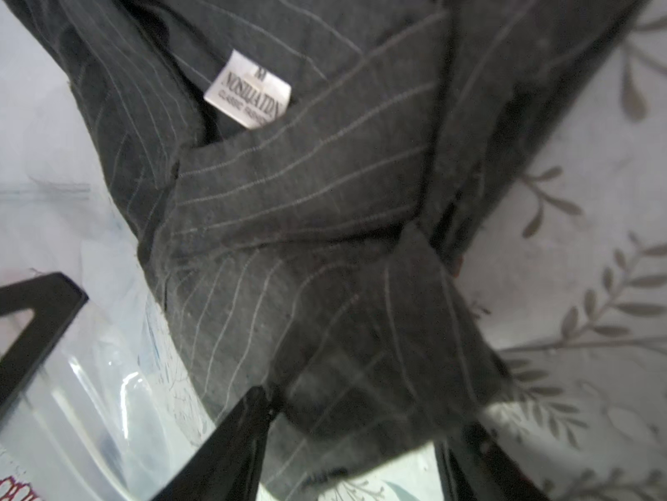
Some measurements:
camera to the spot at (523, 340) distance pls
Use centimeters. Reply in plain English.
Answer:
The spot at (523, 340) appears at a camera distance of 7 centimeters.
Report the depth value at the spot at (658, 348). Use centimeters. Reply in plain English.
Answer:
Looking through the camera, the spot at (658, 348) is about 6 centimeters away.
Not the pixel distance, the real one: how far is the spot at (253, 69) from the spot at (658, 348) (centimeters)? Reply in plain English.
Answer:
The distance separating the spot at (253, 69) and the spot at (658, 348) is roughly 13 centimeters.
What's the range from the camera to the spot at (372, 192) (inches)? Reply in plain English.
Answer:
The spot at (372, 192) sits 3 inches from the camera.
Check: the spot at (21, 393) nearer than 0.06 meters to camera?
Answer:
Nope.
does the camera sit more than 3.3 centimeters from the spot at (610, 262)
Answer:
Yep.
